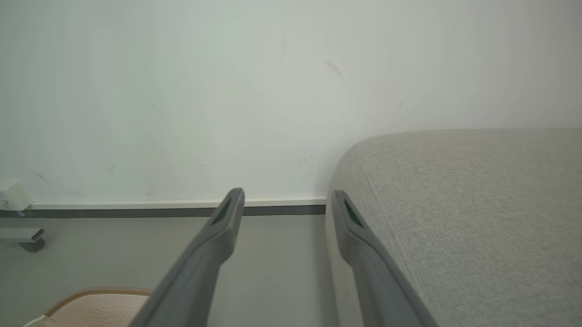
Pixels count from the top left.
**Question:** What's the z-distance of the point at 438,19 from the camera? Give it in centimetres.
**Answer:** The point at 438,19 sits about 40.8 centimetres away.

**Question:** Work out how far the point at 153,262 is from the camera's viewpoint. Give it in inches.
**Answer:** It's 23.6 inches away.

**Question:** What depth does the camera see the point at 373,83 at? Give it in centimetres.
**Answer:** 48.3 centimetres.

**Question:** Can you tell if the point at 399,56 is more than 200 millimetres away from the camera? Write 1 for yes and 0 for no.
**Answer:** 1

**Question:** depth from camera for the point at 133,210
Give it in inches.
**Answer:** Somewhere near 28.6 inches.

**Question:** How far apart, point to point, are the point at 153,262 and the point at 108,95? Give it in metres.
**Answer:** 0.443 metres

